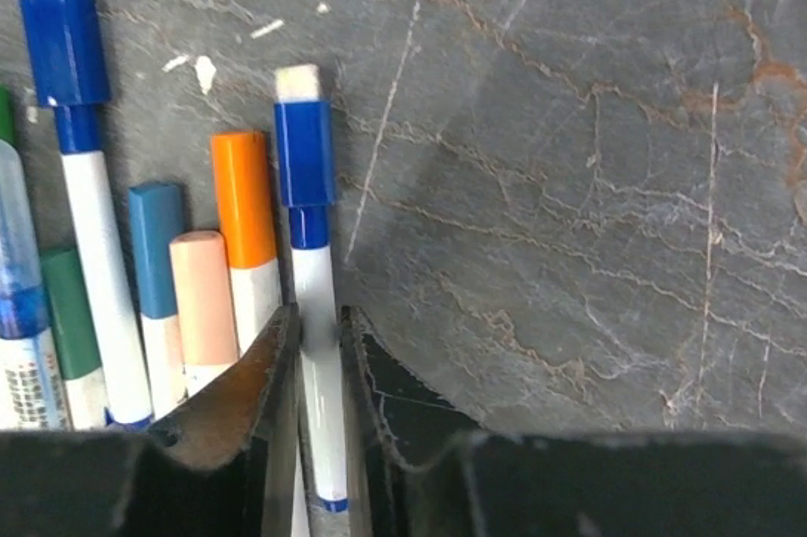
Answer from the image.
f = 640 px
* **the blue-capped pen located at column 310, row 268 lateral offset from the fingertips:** Left by 0.2 centimetres
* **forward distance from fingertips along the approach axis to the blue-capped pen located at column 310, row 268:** 0.7 centimetres
